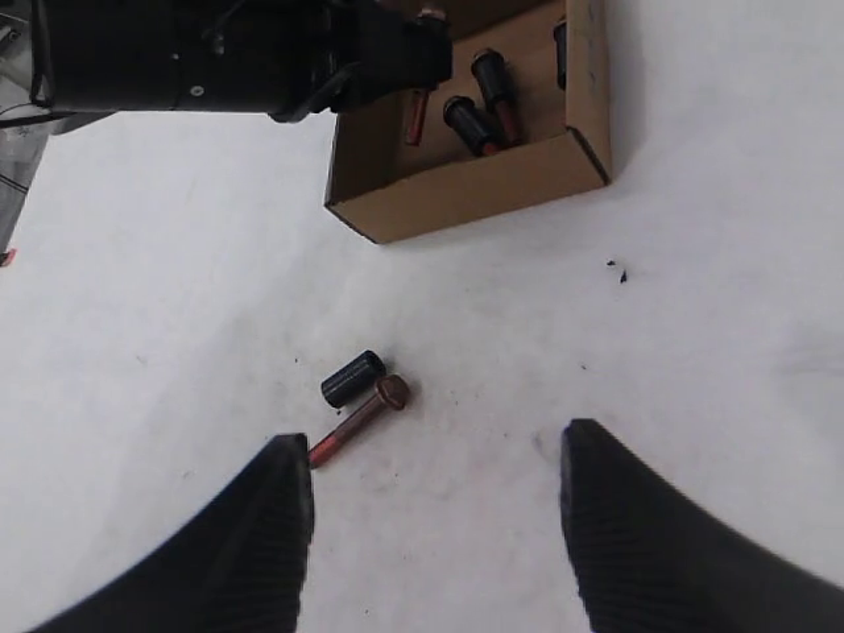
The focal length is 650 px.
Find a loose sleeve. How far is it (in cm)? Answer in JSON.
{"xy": [351, 377], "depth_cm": 34.3}
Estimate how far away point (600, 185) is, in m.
0.320
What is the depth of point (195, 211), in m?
0.517
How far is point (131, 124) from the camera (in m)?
0.655
